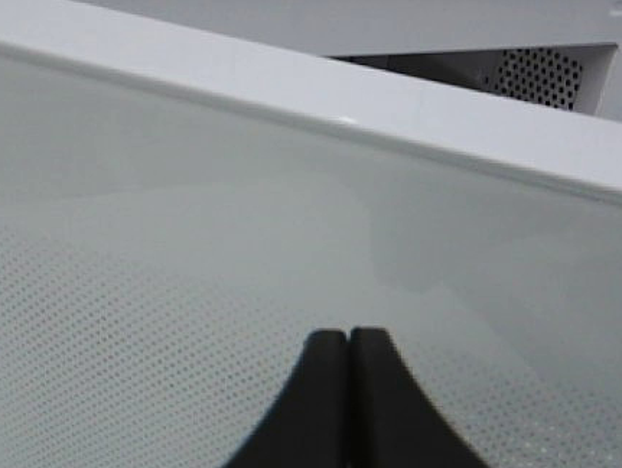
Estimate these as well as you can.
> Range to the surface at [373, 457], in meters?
Roughly 0.081 m from the viewpoint.
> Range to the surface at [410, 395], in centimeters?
It's roughly 9.4 cm from the lens.
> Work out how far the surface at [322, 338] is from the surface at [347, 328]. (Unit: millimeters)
It comes to 21 mm.
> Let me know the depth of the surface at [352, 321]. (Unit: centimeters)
The camera is 13.3 cm from the surface at [352, 321].
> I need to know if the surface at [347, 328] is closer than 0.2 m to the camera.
yes
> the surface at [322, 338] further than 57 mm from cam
yes
